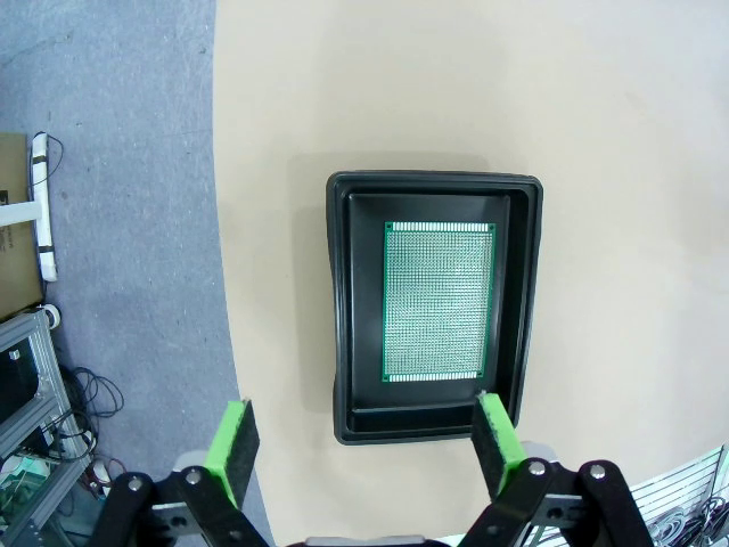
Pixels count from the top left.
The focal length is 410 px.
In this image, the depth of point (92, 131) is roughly one hundred two centimetres.
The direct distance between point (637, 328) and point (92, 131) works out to one hundred thirty-nine centimetres.
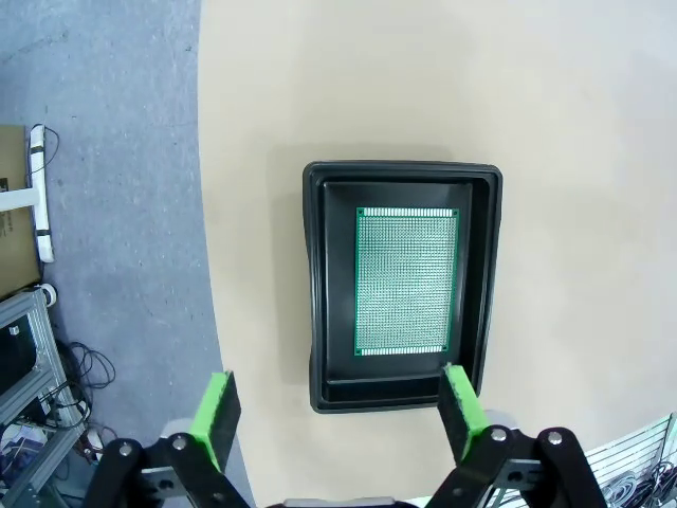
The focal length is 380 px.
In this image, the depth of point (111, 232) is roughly one hundred eleven centimetres.
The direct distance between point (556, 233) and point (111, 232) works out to one hundred twenty-five centimetres.
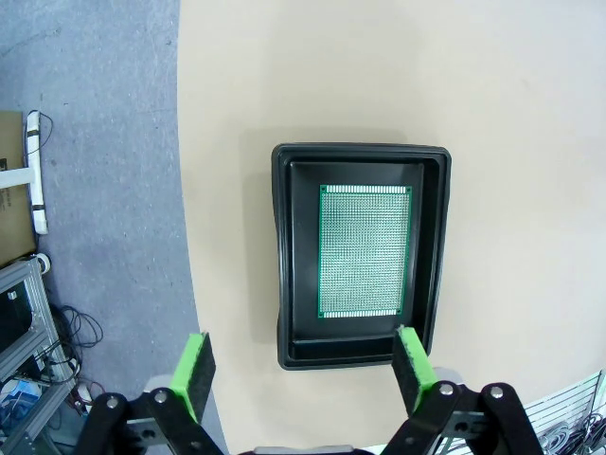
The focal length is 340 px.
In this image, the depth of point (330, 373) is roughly thirty-two centimetres.
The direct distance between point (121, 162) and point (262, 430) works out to one hundred seven centimetres.
